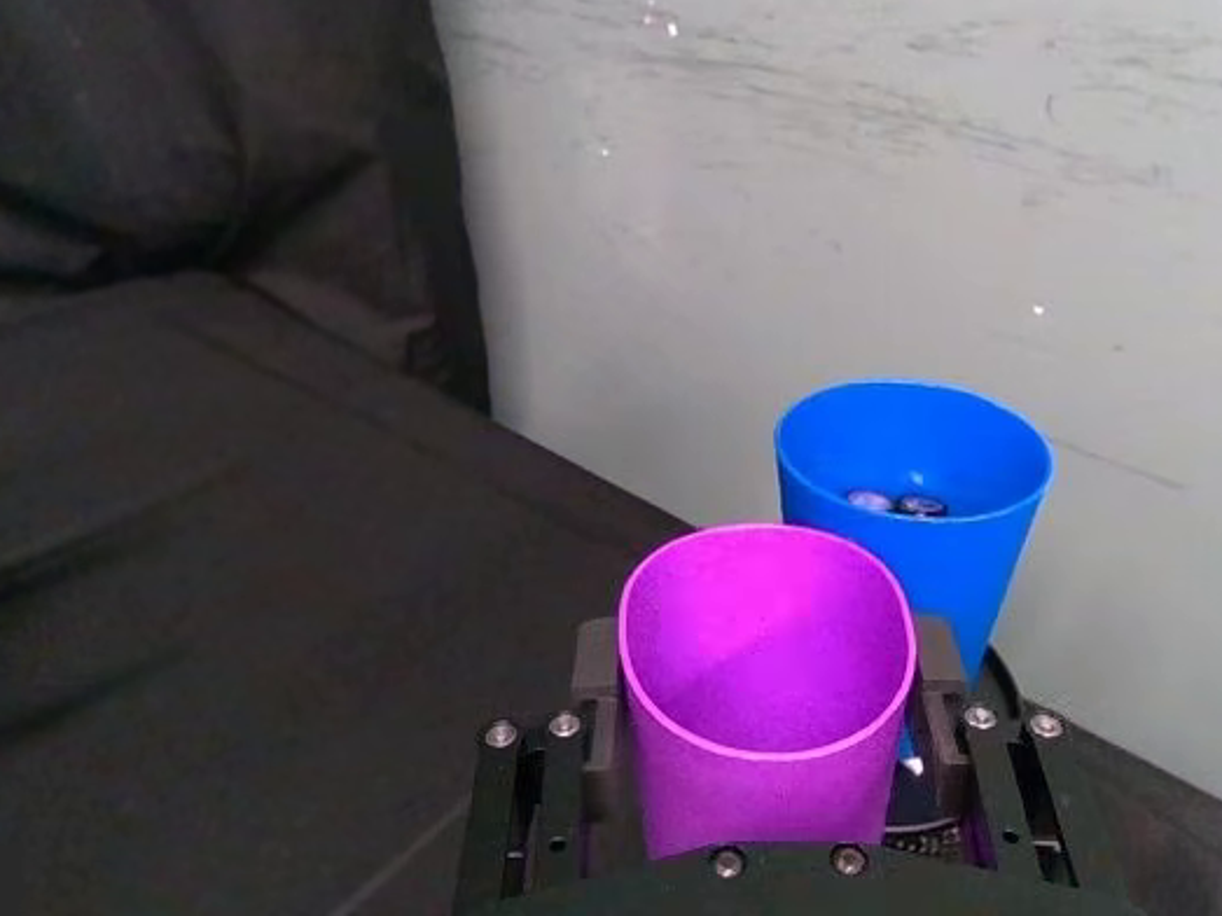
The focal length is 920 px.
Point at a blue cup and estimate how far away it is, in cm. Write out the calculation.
Location: (893, 438)
Endpoints: (817, 394), (1016, 567)
Apparent span = sqrt((1016 - 817)^2 + (567 - 394)^2) = 264 px
True span ≈ 6.4 cm
Distance from the camera = focal length * true span / apparent span = 920 * 6.4 / 264 = 22.3 cm
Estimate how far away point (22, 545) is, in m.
0.452
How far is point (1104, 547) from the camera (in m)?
0.622
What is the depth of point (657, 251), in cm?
81.6
